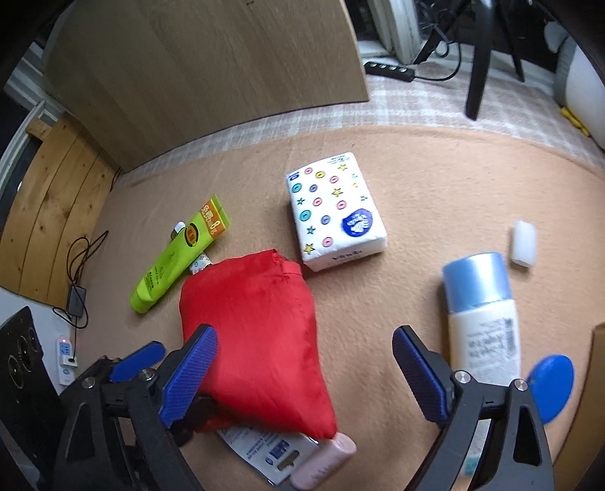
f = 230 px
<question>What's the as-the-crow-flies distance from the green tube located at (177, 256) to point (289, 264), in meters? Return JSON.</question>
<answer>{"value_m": 0.126}</answer>
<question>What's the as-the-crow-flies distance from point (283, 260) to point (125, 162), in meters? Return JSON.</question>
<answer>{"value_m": 0.528}</answer>
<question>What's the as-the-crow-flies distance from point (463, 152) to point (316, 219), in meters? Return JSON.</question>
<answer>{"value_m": 0.148}</answer>
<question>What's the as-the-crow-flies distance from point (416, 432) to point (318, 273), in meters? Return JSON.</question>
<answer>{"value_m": 0.133}</answer>
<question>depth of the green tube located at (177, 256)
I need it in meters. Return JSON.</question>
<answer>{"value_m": 0.202}</answer>
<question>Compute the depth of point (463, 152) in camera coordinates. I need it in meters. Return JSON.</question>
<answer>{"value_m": 0.150}</answer>
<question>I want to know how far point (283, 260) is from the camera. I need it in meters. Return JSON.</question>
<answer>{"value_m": 0.147}</answer>
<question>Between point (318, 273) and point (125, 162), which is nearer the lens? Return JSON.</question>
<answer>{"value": "point (318, 273)"}</answer>
